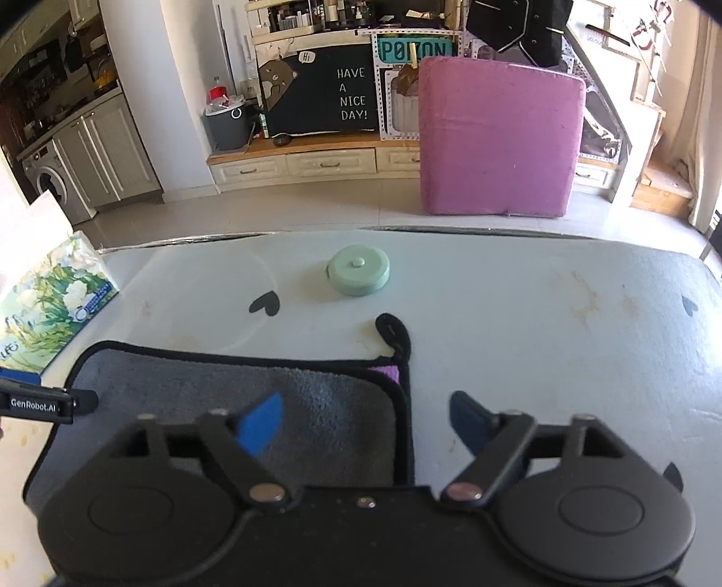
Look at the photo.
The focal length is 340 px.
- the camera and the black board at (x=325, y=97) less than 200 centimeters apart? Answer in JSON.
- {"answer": true}
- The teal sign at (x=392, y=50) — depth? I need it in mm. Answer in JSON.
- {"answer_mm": 1170}
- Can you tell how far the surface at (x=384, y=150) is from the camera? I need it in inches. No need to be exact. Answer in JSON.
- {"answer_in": 63}
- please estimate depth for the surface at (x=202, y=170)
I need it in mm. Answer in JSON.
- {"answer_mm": 1726}
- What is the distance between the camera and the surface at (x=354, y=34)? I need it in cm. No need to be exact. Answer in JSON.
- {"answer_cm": 115}
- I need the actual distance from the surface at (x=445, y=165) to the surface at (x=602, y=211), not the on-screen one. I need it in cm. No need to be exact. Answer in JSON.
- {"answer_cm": 104}
